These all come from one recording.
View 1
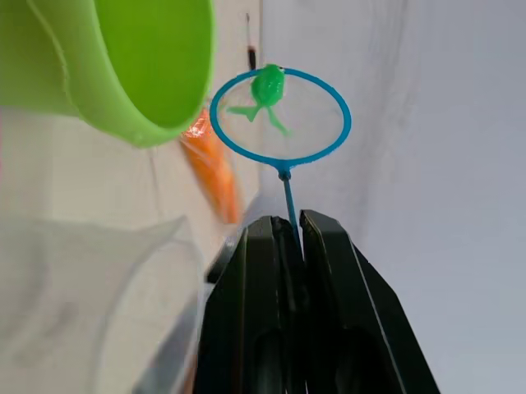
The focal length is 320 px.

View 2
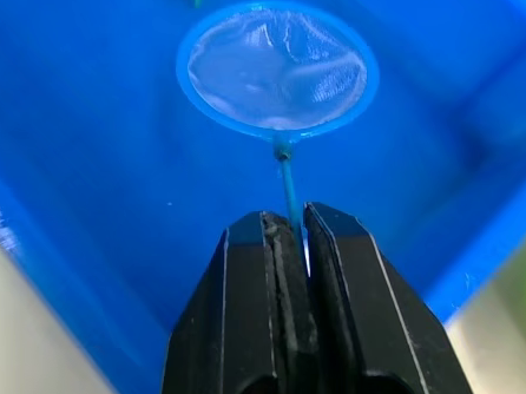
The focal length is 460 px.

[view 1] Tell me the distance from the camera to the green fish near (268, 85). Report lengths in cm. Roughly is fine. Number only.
17
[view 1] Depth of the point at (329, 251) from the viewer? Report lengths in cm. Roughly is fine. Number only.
7
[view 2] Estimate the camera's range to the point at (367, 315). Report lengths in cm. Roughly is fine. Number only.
6
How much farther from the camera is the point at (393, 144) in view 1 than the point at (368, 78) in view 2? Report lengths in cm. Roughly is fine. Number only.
46
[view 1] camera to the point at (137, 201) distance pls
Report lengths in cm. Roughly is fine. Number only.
28
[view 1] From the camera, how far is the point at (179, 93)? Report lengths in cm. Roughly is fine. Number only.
18
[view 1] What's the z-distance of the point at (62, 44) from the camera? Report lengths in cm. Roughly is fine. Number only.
10
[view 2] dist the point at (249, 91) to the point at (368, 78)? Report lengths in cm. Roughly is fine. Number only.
5
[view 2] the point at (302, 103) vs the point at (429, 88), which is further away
point at (429, 88)
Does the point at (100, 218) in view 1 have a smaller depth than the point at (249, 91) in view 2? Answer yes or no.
No
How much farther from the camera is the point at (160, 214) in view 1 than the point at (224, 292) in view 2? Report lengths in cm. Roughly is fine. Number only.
24
